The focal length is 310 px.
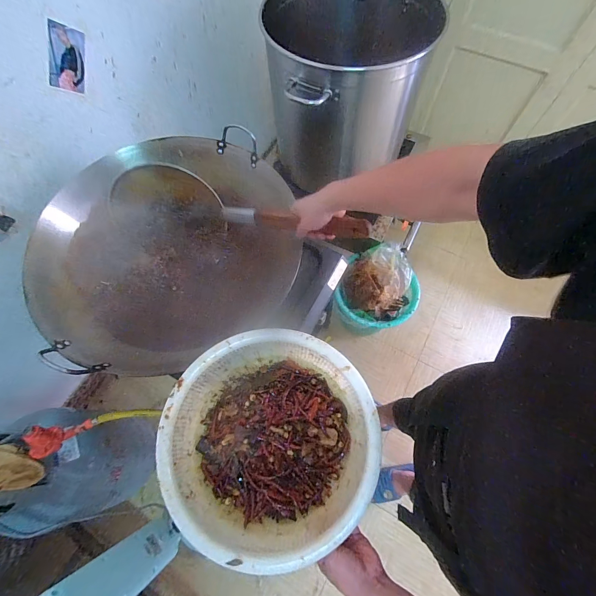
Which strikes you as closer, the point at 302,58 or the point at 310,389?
the point at 310,389

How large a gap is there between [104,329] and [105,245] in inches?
7.36

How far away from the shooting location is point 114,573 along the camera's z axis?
47.5cm

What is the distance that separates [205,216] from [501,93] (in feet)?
4.34

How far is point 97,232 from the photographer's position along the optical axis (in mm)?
672

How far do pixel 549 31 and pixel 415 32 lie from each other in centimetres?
44.1

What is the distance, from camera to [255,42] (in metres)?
1.14

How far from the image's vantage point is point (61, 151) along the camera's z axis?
28.45 inches

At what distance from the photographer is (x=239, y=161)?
0.75 meters

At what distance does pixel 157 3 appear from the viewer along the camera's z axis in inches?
31.09

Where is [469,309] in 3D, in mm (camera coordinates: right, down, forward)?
(731, 50, 1331)

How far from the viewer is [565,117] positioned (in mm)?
1081

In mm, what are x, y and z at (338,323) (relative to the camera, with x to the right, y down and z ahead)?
(171, 110, 1338)

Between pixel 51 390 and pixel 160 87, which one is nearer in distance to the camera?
pixel 51 390

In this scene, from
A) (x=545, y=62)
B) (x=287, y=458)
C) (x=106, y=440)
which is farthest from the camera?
(x=545, y=62)

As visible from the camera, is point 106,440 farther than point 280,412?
Yes

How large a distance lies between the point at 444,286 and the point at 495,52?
86.0cm

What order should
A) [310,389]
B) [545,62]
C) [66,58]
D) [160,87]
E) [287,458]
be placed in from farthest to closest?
1. [545,62]
2. [160,87]
3. [66,58]
4. [310,389]
5. [287,458]

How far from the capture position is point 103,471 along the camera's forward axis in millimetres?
780

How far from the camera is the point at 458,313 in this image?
133.0cm

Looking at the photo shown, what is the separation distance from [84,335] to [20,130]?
0.47 meters

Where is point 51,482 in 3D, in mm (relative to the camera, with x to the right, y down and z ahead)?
(-535, 402, 680)

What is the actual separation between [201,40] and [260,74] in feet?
0.93
